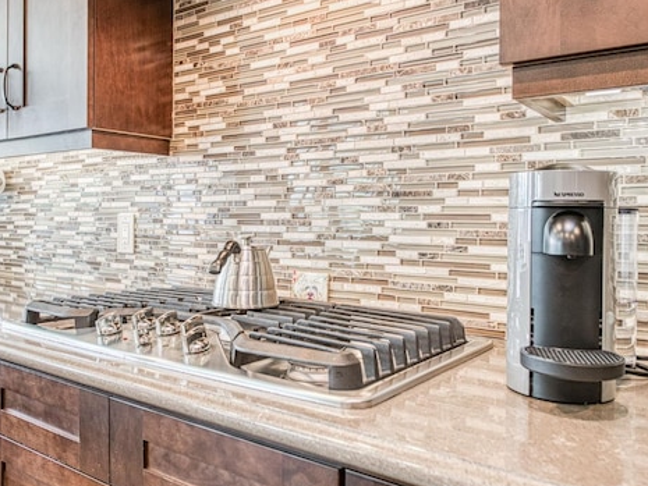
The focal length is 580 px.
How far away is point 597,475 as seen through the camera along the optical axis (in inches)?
21.7

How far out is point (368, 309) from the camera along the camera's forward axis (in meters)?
1.18

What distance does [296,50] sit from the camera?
1.38 metres

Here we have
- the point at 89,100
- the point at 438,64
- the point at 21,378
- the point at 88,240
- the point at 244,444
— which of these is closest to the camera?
the point at 244,444

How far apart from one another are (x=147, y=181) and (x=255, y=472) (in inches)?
46.5

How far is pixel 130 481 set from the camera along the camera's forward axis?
0.84m

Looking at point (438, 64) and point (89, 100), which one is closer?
point (438, 64)

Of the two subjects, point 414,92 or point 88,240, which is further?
point 88,240

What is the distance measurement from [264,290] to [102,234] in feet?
2.90

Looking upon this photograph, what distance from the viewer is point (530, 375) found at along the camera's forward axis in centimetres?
78

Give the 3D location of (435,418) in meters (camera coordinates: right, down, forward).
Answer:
(0.13, 0.20, 0.69)

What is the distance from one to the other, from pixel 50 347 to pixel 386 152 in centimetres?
77

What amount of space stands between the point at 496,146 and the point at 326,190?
39 cm

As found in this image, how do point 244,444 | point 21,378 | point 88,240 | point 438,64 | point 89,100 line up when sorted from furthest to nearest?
point 88,240 → point 89,100 → point 438,64 → point 21,378 → point 244,444

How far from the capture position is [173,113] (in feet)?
5.35

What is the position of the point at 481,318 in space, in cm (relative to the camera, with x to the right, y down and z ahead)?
(30, 14, 115)

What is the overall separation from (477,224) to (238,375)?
583 mm

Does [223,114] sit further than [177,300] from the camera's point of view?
Yes

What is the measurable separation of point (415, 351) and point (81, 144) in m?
1.03

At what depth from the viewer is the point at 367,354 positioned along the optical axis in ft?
2.61

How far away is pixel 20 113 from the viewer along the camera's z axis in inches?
61.5

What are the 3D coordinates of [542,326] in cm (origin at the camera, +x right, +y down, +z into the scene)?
(29, 11, 80)

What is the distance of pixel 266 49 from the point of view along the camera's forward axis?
144 cm
